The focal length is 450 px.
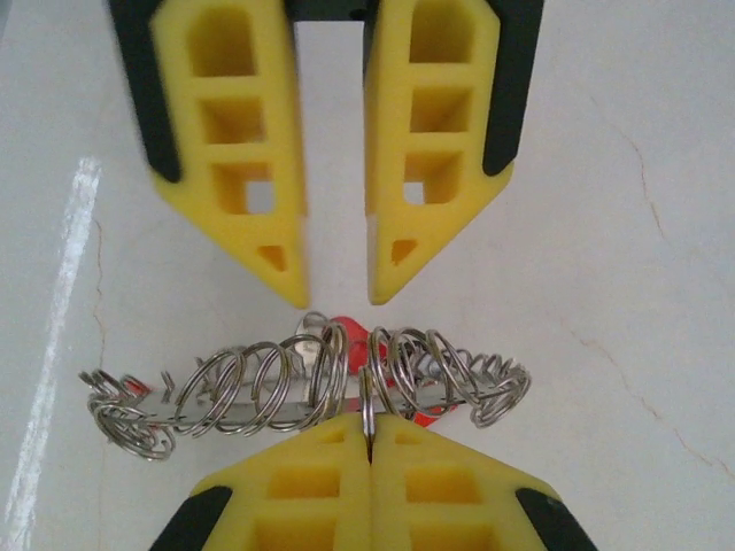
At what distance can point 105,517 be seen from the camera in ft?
0.66

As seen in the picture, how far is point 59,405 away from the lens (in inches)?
8.13

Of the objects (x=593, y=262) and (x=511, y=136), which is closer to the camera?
(x=511, y=136)

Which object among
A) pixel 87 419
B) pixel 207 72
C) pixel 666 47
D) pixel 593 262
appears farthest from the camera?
pixel 666 47

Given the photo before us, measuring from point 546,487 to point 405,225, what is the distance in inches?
1.94

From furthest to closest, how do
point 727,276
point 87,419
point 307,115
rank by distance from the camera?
point 727,276
point 307,115
point 87,419

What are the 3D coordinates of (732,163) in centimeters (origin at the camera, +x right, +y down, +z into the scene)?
(28.7, -8.8, 34.9)

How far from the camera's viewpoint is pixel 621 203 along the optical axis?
1.029ft

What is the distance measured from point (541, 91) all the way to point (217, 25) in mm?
303

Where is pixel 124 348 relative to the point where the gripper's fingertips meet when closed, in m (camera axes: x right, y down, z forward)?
(-0.119, 0.002, 0.125)

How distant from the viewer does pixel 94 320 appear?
0.22 metres

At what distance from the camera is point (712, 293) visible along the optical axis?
1.029 feet

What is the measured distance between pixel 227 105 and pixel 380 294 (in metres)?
0.05

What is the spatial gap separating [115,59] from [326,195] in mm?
141

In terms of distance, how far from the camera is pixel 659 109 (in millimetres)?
344

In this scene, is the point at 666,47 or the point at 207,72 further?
the point at 666,47

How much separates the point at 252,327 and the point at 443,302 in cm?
10.9

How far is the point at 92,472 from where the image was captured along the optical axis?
0.667ft

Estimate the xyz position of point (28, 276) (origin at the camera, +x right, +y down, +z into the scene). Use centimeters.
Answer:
(-16.3, 0.0, 21.6)

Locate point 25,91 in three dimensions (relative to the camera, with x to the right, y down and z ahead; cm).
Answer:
(-17.9, -9.8, 23.6)

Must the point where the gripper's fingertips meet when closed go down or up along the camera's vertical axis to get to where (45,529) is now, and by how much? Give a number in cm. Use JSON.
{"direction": "down", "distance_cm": 7.7}

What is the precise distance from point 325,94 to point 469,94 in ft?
0.72

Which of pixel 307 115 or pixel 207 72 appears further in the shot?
pixel 307 115

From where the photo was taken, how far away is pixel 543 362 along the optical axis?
0.27m

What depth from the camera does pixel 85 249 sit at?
0.738ft

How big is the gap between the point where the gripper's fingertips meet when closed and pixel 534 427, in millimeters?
199

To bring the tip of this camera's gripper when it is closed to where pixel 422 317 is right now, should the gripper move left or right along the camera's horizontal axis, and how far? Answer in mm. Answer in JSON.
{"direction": "right", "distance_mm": 31}
